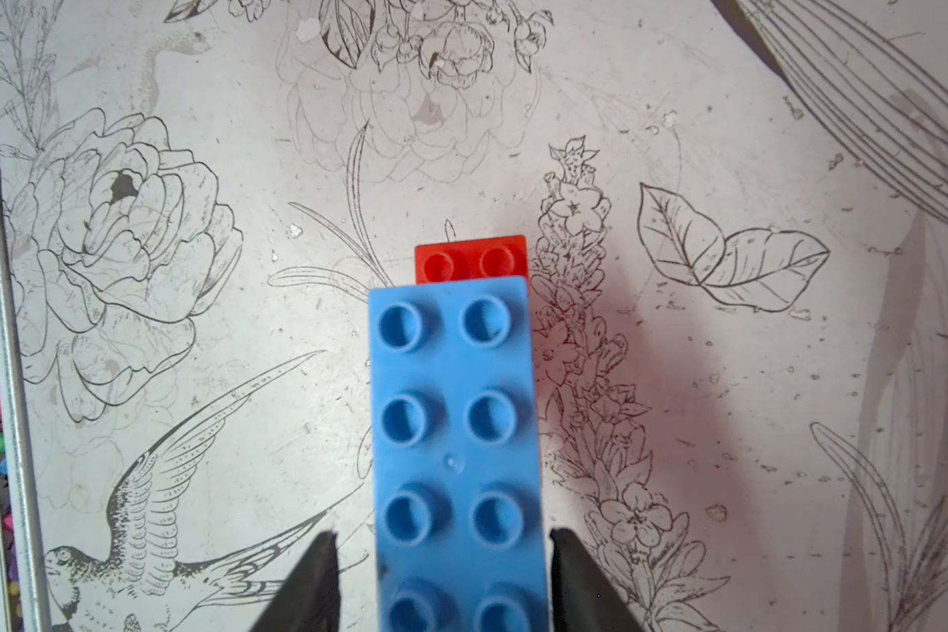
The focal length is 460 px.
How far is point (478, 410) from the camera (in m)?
0.09
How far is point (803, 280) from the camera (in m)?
0.16
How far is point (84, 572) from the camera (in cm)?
20.8
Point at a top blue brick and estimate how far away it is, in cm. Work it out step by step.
Pixel: (456, 456)
Edges: (374, 474), (539, 467)
Span in pixels = sqrt((539 - 374)^2 + (474 - 467)^2) = 165 px
True span ≈ 3.1 cm
Distance from the camera = focal length * true span / span in pixels = 460 * 3.1 / 165 = 8.6 cm
